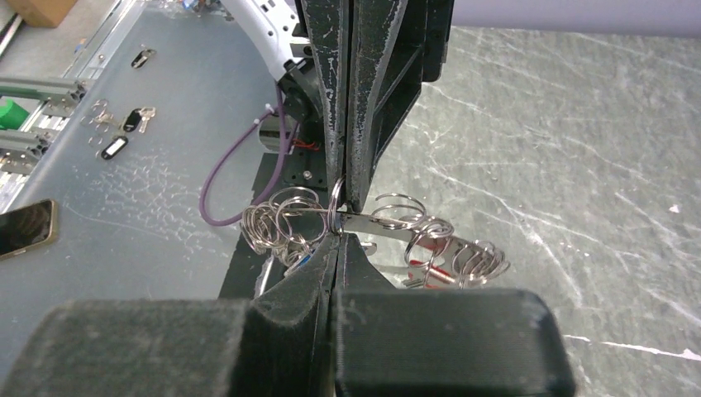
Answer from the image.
The actual distance between the surface at (34,54) and the surface at (274,140) is close to 2439 millimeters.
The photo places the surface at (154,304) at a depth of 34 millimeters.
From where the picture was taken, the surface at (274,140) is about 553 millimeters away.
Of the surface at (34,54) and the surface at (171,235), the shallower in depth is the surface at (171,235).
